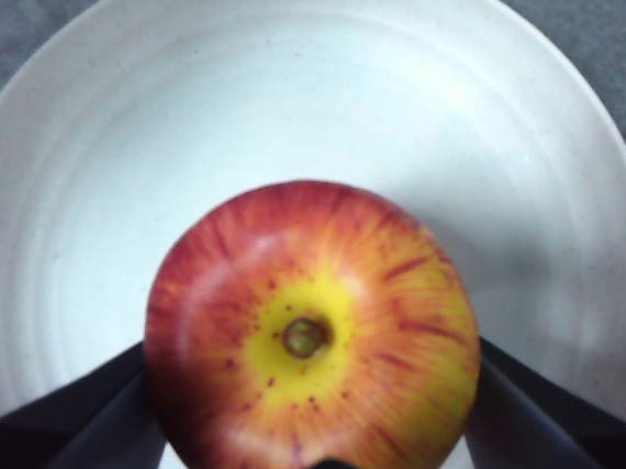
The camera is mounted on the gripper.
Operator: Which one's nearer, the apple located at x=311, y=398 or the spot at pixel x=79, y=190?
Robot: The apple located at x=311, y=398
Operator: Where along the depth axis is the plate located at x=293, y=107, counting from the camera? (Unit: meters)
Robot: ~0.163 m
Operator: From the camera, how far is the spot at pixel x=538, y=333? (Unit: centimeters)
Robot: ~14.2 cm
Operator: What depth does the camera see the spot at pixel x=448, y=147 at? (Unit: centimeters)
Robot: ~15.3 cm
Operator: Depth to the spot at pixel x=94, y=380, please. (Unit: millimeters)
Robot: ~94 mm
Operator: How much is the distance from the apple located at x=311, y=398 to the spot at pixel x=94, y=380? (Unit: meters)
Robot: ~0.042 m
